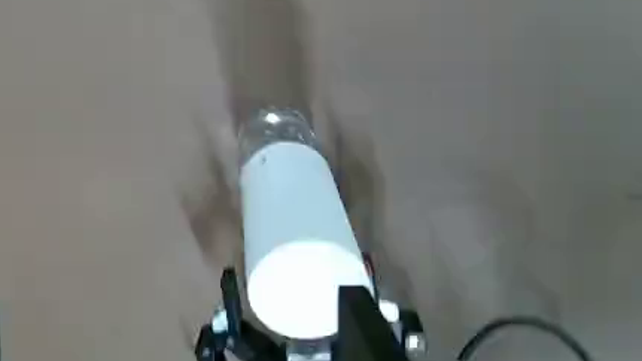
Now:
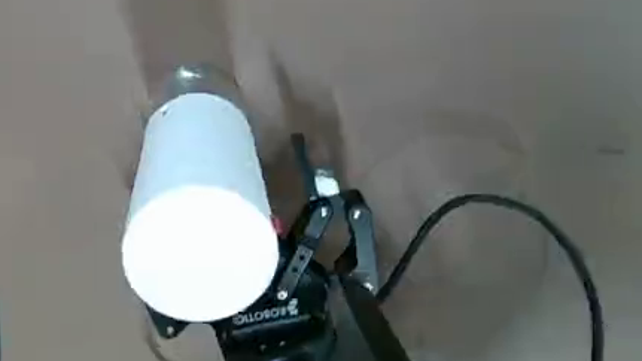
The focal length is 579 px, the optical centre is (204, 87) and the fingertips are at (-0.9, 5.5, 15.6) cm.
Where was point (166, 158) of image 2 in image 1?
[273, 211]
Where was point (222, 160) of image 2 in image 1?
[321, 217]
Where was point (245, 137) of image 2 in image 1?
[334, 192]
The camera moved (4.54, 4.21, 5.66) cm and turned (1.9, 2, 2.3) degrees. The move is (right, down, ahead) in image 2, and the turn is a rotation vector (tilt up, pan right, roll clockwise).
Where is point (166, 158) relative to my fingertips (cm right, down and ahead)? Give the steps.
In image 1: (273, 211)
Lens distortion: small
Without the rotation = (273, 211) rotated by (-1.9, -2, -2.3) degrees = (258, 228)
Shift in x = 258 - 166 = 92 px
Pixels from centre = 258 - 204 = 54 px
Depth = (focal length · move right - pixels from centre · move ahead) / shift = (579 · 4.54 - 54 · 5.66) / 92 = (2628.66 - 305.64) / 92 = 2323.02 / 92 = 25.3 cm
Right of the camera = (x - centre x) · depth / focal length = (166 - 204) · 25.3 / 579 = -1.7 cm
Down from the camera = (y - centre y) · depth / focal length = (158 - 87) · 25.3 / 579 = 3.1 cm
Offset = (right, down, depth) - fingertips = (-1.7, 3.1, 25.3) - (-0.9, 5.5, 15.6) = (-0.8, -2.4, 9.7) cm
Between the fingers? no
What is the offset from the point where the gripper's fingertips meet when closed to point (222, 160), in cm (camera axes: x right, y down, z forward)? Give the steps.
In image 1: (321, 217)
Lens distortion: small
Without the rotation = (321, 217) rotated by (-1.9, -2, -2.3) degrees = (306, 232)
Shift in x = 306 - 222 = 84 px
Pixels from centre = 306 - 204 = 102 px
Depth = (focal length · move right - pixels from centre · move ahead) / shift = (579 · 4.54 - 102 · 5.66) / 84 = (2628.66 - 577.32) / 84 = 2051.34 / 84 = 24.4 cm
Right of the camera = (x - centre x) · depth / focal length = (222 - 204) · 24.4 / 579 = 0.8 cm
Down from the camera = (y - centre y) · depth / focal length = (160 - 87) · 24.4 / 579 = 3.1 cm
Offset = (right, down, depth) - fingertips = (0.8, 3.1, 24.4) - (-0.9, 5.5, 15.6) = (1.7, -2.4, 8.8) cm
Between the fingers? no
